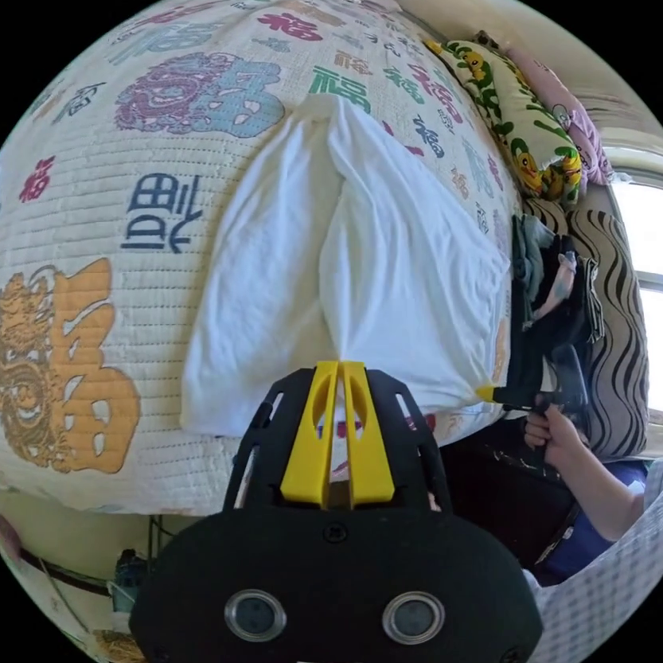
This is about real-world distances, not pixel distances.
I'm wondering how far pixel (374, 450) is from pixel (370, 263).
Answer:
6.0 inches
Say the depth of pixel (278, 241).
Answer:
6.2 inches
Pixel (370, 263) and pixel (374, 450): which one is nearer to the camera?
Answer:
Pixel (374, 450)
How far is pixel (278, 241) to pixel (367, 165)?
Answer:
4.5 inches
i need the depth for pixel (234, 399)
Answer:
5.7 inches
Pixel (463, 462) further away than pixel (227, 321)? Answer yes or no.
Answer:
Yes
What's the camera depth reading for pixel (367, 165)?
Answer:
7.0 inches
